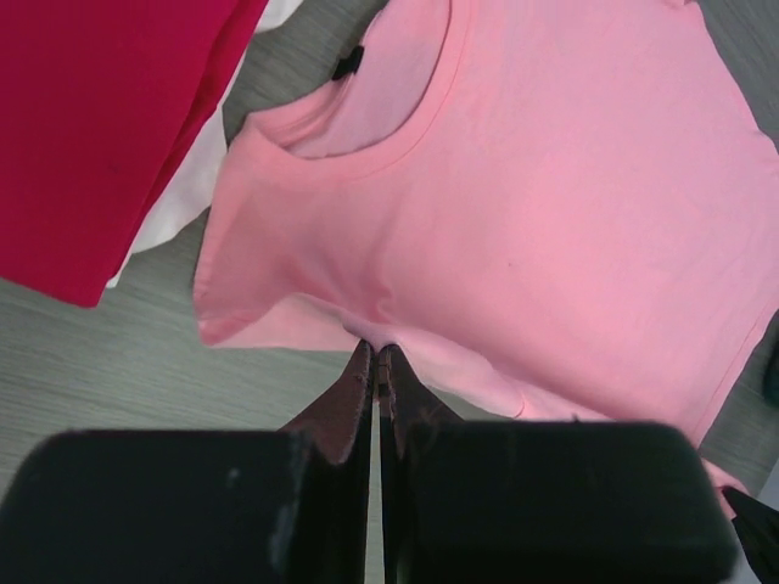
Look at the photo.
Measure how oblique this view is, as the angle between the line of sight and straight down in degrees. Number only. 29
